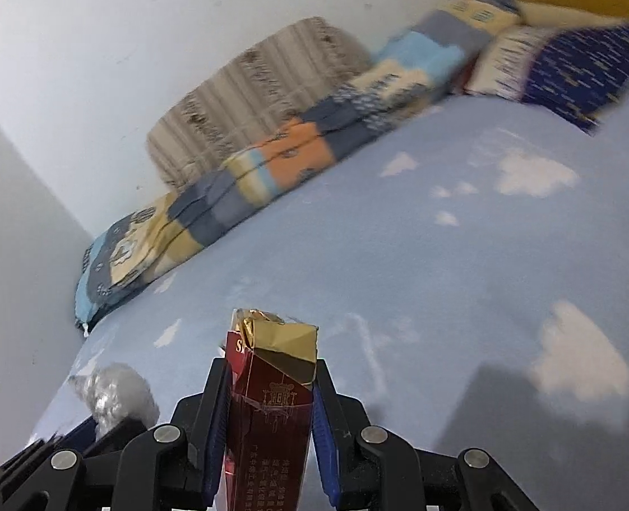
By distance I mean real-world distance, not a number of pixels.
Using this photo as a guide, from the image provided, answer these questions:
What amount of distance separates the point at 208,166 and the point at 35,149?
90.6cm

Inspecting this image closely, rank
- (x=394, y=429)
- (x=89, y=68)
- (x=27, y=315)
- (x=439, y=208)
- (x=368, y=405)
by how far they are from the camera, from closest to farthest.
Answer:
1. (x=394, y=429)
2. (x=368, y=405)
3. (x=439, y=208)
4. (x=27, y=315)
5. (x=89, y=68)

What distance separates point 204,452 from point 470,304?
0.308 m

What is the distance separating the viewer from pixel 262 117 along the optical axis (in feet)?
3.444

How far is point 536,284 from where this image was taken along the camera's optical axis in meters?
0.283

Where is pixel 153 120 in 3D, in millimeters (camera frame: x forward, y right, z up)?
(1151, -601, 535)

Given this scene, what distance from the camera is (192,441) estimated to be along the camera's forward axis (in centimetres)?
7.1

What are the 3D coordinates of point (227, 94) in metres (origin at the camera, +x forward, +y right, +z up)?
(1.038, -0.272, 0.542)

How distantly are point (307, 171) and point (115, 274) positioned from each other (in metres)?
0.691

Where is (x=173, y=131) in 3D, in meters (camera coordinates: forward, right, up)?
(1.064, -0.471, 0.436)

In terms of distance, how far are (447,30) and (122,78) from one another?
1137 mm

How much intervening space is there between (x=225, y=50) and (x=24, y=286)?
1.123 metres

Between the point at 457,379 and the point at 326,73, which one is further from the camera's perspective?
the point at 326,73

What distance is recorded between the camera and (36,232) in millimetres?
1049

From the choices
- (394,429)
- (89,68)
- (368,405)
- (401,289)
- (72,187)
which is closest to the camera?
(394,429)

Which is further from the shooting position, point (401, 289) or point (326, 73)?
point (326, 73)

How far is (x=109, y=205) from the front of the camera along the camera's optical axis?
1.298 meters

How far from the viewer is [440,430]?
0.235 m

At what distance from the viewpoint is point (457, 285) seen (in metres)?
0.346

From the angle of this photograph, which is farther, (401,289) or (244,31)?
(244,31)

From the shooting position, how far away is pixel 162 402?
1.531 ft

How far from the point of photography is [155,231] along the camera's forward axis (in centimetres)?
99.1

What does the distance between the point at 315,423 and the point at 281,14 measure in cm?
130.1
